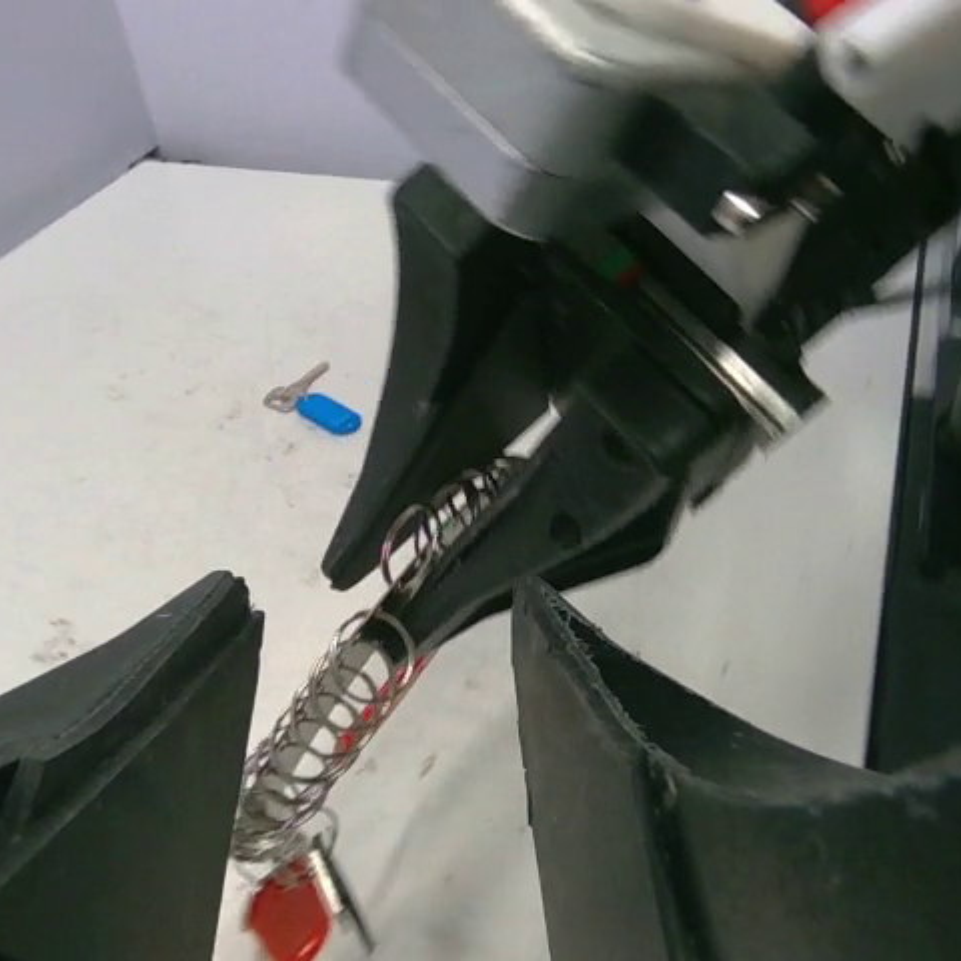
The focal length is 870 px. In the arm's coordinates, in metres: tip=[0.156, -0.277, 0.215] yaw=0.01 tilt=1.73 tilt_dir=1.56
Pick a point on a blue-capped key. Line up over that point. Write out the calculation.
Blue-capped key: pixel (321, 409)
Where the gripper would land: below the image
Offset right in the image ≈ -0.069 m
Offset up in the image ≈ 0.329 m
Image right, in the arm's axes = (cos(yaw), sin(yaw)) = (cos(0.01), sin(0.01)) = (1.000, 0.010)
Image up, in the arm's axes = (-sin(yaw), cos(yaw)) = (-0.010, 1.000)
Move = offset right * image right + offset up * image up = -0.069 * (1.000, 0.010) + 0.329 * (-0.010, 1.000) = (-0.072, 0.328) m
Target = tip + move = (0.156, -0.277) + (-0.072, 0.328) = (0.084, 0.051) m
Distance to move = sqrt((-0.072)^2 + 0.328^2) = 0.336 m
Lined up before the move (within 0.02 m)? 0.336 >= 0.02, so no
